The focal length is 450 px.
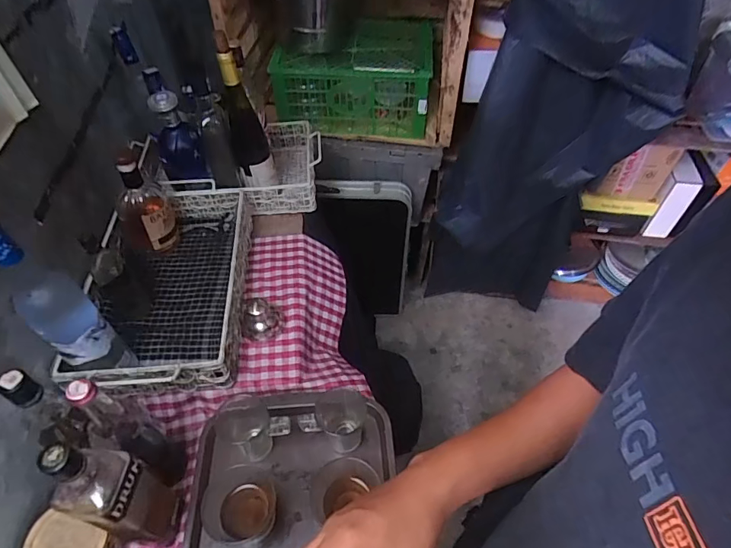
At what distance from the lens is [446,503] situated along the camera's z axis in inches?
13.94

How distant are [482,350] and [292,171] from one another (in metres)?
0.955

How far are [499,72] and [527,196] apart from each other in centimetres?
37.6

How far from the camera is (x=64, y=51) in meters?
0.778

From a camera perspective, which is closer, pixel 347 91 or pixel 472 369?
pixel 347 91

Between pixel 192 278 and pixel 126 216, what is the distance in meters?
0.166

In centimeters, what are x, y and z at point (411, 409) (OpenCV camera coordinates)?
(15.4, 45.5, 150.5)

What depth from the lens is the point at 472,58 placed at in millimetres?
1053

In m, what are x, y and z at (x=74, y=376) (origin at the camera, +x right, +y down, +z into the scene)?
(-0.427, 0.150, 0.659)

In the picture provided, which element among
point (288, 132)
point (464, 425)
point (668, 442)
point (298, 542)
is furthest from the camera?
point (464, 425)

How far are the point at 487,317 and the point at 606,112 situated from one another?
2.718 ft

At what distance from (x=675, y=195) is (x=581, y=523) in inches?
53.31

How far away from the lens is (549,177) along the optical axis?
124.0 centimetres

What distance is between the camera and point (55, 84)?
0.724 metres

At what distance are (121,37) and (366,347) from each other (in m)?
1.134

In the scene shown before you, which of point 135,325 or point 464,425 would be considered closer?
point 135,325

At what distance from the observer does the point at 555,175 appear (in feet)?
4.060

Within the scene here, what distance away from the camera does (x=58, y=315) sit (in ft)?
1.967

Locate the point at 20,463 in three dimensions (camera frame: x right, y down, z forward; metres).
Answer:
(-0.451, 0.247, 0.587)

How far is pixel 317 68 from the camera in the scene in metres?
1.143

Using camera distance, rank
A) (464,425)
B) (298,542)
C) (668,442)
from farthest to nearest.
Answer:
(464,425) → (298,542) → (668,442)

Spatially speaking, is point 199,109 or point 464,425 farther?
point 464,425

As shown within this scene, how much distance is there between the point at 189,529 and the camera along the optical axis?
64.4cm
